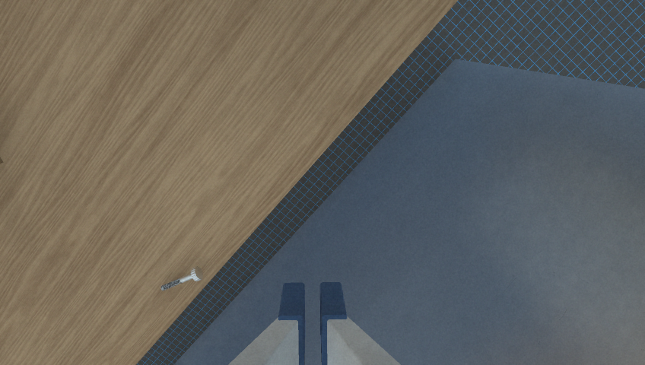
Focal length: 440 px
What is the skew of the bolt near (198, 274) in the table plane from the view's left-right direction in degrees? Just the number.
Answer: 25
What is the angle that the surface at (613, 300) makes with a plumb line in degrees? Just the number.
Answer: 0
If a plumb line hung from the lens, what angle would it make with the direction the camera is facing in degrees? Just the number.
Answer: 18
